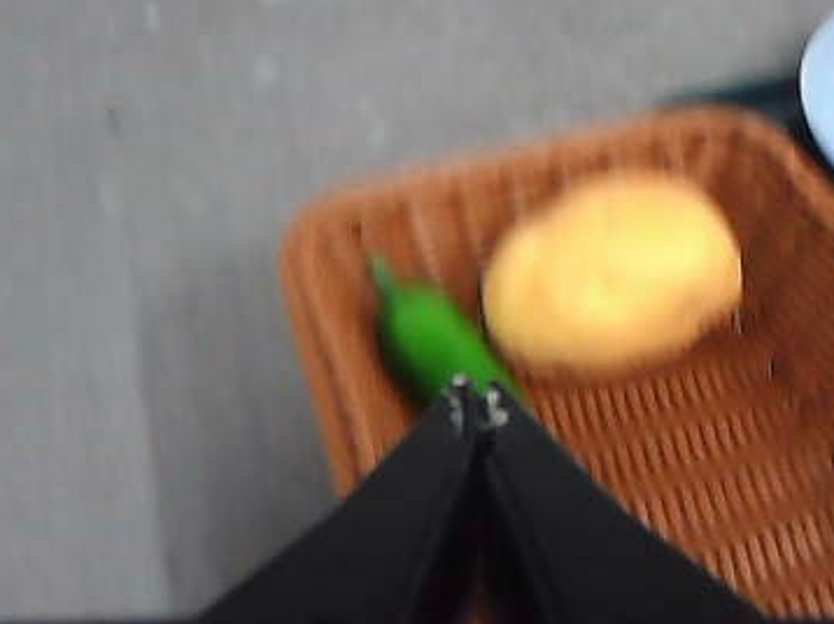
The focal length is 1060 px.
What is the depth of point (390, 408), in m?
0.35
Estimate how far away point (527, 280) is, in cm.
35.4
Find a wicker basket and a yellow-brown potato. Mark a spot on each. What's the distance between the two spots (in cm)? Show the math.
Wicker basket: at (828, 452), depth ≈ 36.3 cm
Yellow-brown potato: at (606, 282), depth ≈ 34.6 cm
Gap across the image ≈ 9.8 cm
Depth gap = 36.3 - 34.6 = 1.7 cm
Total distance = √(gap across the image² + depth gap²) = √(9.8² + 1.7²) = 9.9 cm
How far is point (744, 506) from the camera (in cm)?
34.9
